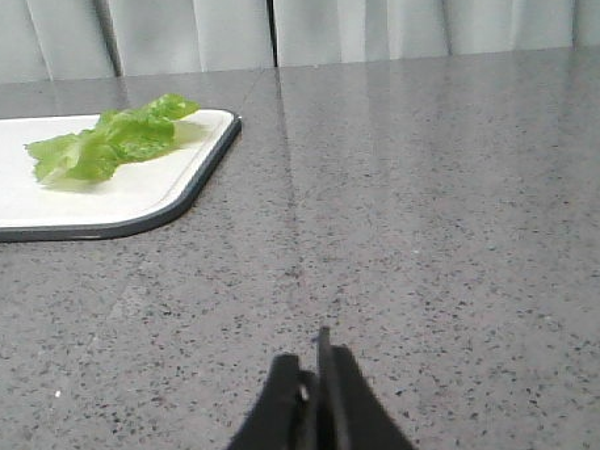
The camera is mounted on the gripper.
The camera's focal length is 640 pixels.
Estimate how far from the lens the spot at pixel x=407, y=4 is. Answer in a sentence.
The estimated depth of the spot at pixel x=407, y=4 from the camera is 707 mm.

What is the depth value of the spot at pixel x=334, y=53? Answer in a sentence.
The camera sees the spot at pixel x=334, y=53 at a depth of 755 mm.

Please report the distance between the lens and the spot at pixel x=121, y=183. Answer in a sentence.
The photo places the spot at pixel x=121, y=183 at a depth of 444 mm.

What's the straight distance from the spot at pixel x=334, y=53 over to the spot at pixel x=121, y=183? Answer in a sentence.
The spot at pixel x=334, y=53 and the spot at pixel x=121, y=183 are 391 mm apart.

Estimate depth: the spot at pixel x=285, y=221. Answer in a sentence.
The estimated depth of the spot at pixel x=285, y=221 from the camera is 383 mm.

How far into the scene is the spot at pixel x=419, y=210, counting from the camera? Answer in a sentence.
From the lens, the spot at pixel x=419, y=210 is about 379 mm away.

